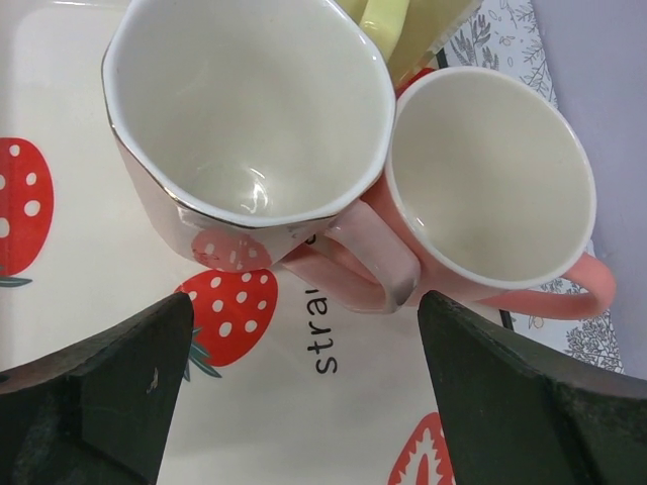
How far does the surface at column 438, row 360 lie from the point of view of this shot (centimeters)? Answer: Its depth is about 12.9cm.
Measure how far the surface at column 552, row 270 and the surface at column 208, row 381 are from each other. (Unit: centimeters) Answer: My estimate is 15.2cm.
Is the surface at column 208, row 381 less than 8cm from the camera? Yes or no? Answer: No
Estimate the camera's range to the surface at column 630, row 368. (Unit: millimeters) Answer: I'd estimate 275mm.
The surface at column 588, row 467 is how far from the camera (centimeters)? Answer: That's 6.2cm.
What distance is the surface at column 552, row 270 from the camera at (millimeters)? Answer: Maybe 146mm.
